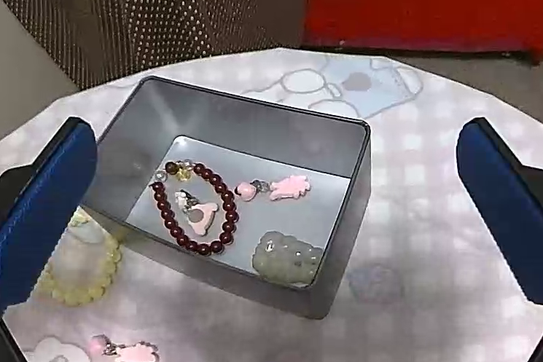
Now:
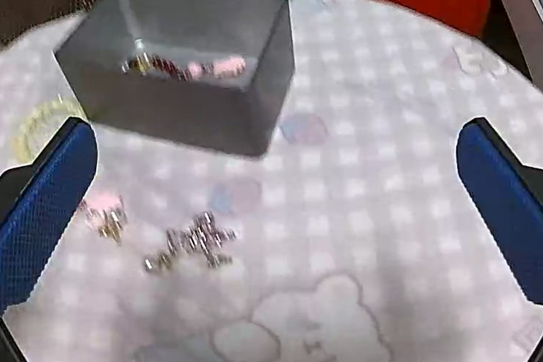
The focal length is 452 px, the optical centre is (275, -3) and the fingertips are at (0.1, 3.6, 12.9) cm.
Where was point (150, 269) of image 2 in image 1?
out of view
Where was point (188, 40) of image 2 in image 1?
[240, 137]
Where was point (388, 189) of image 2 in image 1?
out of view
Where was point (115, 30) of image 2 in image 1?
[152, 126]
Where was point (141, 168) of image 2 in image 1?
[180, 315]
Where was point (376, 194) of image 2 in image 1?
out of view
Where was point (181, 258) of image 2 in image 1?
out of view
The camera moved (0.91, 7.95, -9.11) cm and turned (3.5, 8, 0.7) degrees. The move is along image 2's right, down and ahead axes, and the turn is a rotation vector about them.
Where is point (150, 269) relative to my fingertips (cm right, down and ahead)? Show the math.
Same point in image 1: out of view, so can't triangulate
Depth by eye ≈ 21.5 cm
Right of the camera ≈ -7.1 cm
Down from the camera ≈ 15.5 cm
Offset = (right, down, depth) - fingertips = (-7.1, 15.5, 21.5) - (0.1, 3.6, 12.9) = (-7.2, 11.9, 8.6) cm
Between the fingers? no
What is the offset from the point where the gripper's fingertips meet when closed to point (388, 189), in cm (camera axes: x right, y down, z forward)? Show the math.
Same point in image 1: out of view, so can't triangulate
Depth by eye ≈ 24.7 cm
Right of the camera ≈ 6.7 cm
Down from the camera ≈ 11.5 cm
Offset = (right, down, depth) - fingertips = (6.7, 11.5, 24.7) - (0.1, 3.6, 12.9) = (6.6, 7.9, 11.8) cm
Between the fingers? no
